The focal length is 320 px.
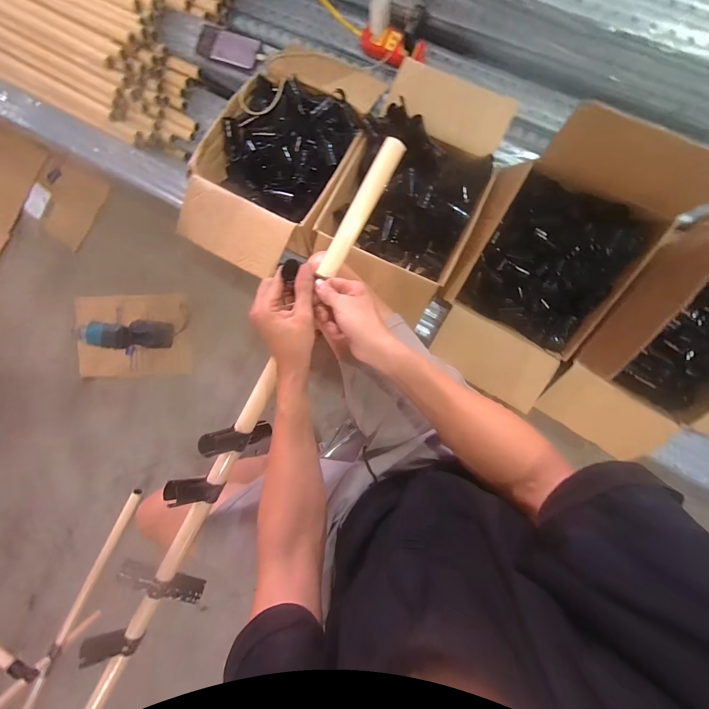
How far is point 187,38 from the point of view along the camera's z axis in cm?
83.2

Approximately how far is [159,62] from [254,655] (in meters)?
1.211

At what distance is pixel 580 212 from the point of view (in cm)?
63.4

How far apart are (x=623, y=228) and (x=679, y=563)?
617 mm

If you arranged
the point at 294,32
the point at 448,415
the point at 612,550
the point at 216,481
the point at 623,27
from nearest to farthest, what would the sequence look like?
the point at 612,550
the point at 448,415
the point at 216,481
the point at 623,27
the point at 294,32

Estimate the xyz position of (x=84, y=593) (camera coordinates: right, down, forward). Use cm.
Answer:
(-78.5, 69.5, 94.2)

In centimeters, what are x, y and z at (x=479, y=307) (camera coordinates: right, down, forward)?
(29.5, -11.2, 76.7)

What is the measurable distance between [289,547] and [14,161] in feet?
5.530

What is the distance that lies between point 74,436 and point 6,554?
546mm

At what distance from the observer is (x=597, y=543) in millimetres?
244

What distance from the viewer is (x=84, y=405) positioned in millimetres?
1055

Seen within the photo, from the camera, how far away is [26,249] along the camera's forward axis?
43.09 inches

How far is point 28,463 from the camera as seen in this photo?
3.533 ft

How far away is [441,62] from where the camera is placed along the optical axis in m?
0.793

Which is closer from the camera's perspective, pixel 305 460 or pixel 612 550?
pixel 612 550

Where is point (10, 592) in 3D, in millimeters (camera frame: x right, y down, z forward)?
(-1229, 850, 1157)

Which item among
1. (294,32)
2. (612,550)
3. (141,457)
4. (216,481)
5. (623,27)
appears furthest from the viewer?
(141,457)

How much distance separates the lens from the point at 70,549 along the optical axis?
1093 millimetres

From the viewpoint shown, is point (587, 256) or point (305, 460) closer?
point (305, 460)

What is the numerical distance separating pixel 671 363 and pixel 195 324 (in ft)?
4.022

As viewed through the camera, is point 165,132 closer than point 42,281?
Yes

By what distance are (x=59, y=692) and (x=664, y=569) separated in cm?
190.3

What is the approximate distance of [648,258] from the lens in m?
0.600
